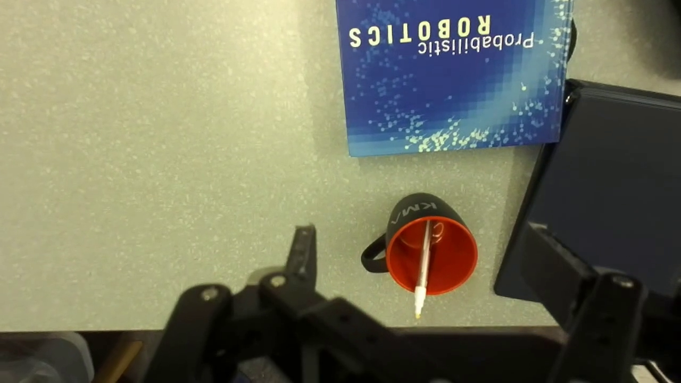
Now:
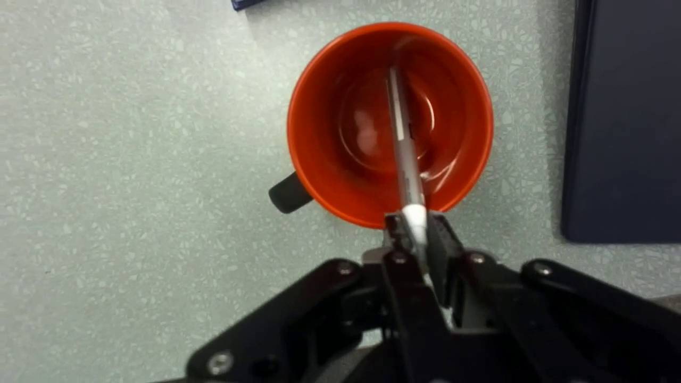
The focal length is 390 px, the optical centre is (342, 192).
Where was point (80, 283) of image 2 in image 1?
[215, 268]
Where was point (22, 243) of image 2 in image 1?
[183, 240]
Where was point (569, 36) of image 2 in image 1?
[520, 201]
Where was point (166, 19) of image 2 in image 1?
[311, 143]
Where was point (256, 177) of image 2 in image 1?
[340, 233]
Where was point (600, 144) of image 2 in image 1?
[521, 255]
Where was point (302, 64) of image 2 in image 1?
[382, 183]
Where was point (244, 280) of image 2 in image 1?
[318, 283]
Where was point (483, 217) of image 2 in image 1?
hidden
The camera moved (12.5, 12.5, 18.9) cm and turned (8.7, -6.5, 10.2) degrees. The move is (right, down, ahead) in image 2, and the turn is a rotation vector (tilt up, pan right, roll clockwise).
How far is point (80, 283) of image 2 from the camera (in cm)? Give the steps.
Match in image 1: (215, 268)
Lens distortion: small
Without the rotation = (215, 268) rotated by (-8.7, 6.5, -10.2) degrees = (278, 347)
Parallax in x = 278 - 80 = 198 px
Pixels from centre = 278 - 342 = -64 px
Depth = (focal length · move right - pixels from centre · move ahead) / parallax = (390 · 12.5 - (-64) · 18.9) / 198 = (4875 - (-1209.6)) / 198 = 6084.6 / 198 = 30.7 cm
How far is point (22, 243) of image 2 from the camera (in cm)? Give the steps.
Match in image 1: (183, 240)
Lens distortion: small
Without the rotation = (183, 240) rotated by (-8.7, 6.5, -10.2) degrees = (244, 322)
Parallax in x = 244 - 22 = 222 px
Pixels from centre = 244 - 342 = -98 px
Depth = (focal length · move right - pixels from centre · move ahead) / parallax = (390 · 12.5 - (-98) · 18.9) / 222 = (4875 - (-1852.2)) / 222 = 6727.2 / 222 = 30.3 cm
